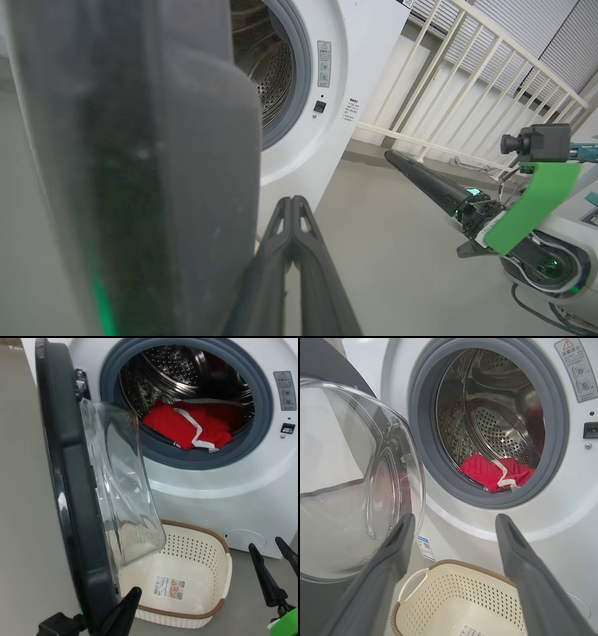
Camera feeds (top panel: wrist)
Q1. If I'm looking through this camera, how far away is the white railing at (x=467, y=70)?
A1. The white railing at (x=467, y=70) sits about 124.0 cm away.

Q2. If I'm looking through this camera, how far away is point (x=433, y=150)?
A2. Point (x=433, y=150) sits about 154.6 cm away.

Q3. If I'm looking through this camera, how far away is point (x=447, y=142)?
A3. Point (x=447, y=142) sits about 151.5 cm away.

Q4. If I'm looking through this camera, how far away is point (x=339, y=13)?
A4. Point (x=339, y=13) sits about 36.5 cm away.

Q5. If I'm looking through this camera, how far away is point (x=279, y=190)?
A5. Point (x=279, y=190) sits about 54.3 cm away.

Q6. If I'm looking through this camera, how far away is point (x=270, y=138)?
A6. Point (x=270, y=138) sits about 48.2 cm away.

